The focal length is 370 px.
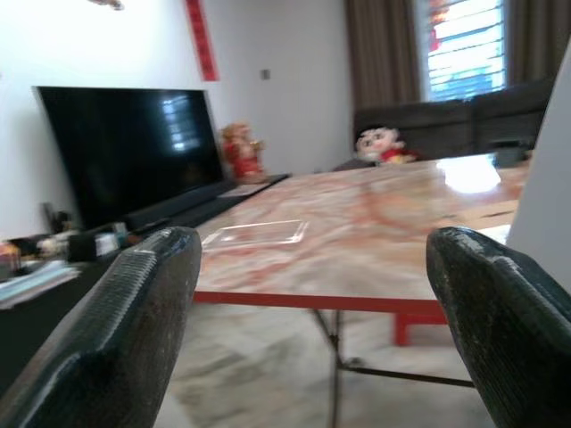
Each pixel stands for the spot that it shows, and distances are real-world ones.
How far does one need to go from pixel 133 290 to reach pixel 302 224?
64.3 centimetres

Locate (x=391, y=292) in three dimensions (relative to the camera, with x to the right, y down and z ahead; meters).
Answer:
(0.121, 0.091, 0.396)

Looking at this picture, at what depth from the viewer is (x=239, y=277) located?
511mm

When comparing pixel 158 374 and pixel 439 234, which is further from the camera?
pixel 439 234

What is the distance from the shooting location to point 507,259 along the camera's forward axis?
72mm

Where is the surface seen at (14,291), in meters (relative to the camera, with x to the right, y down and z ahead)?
(-0.775, 0.236, 1.047)

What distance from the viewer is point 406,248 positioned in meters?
0.50

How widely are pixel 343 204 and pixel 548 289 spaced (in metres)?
0.73

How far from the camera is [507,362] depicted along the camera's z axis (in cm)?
6.6

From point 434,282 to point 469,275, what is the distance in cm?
2.1

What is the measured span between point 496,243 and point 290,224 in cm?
64.0

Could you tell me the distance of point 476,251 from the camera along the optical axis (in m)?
0.08

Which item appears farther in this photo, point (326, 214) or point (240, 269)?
point (326, 214)

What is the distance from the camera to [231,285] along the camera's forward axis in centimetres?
49.0

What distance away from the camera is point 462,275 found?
3.16 inches

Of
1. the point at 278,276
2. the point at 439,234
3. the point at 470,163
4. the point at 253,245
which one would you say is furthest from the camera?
the point at 470,163

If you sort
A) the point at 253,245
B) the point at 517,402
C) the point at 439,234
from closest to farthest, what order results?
the point at 517,402 → the point at 439,234 → the point at 253,245

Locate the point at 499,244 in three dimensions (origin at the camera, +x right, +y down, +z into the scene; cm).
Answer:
(4.9, 0.8, 8.0)

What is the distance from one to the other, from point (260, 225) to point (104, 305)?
696 millimetres

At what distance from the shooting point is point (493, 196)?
64.2 centimetres

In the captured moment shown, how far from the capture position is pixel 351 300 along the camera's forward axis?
1.294ft

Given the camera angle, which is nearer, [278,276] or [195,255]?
[195,255]

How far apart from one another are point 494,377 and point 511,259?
2.4 cm
